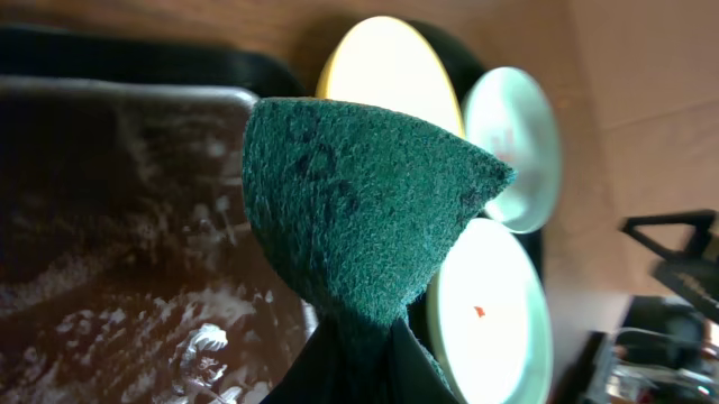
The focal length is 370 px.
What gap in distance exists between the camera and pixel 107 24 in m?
0.181

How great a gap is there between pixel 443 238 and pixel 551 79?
707 mm

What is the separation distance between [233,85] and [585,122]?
2.602 feet

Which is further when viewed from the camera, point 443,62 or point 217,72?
point 443,62

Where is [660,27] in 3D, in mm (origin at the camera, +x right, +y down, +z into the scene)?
(580, -342, 703)

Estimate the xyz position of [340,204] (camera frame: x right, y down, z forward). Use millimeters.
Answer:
(-5, 0, 78)

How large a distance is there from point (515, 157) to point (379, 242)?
0.424 m

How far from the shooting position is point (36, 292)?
14.2 centimetres

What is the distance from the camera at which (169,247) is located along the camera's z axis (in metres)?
0.177

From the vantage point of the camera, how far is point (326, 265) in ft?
0.258

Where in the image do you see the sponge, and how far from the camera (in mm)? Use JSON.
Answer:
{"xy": [360, 208], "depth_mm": 79}

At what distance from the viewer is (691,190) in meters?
0.695

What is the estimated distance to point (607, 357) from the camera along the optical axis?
556mm

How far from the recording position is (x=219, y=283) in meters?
0.191

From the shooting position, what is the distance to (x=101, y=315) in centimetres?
15.4

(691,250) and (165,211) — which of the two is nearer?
(165,211)

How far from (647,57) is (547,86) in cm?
26.8

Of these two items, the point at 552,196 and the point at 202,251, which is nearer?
the point at 202,251
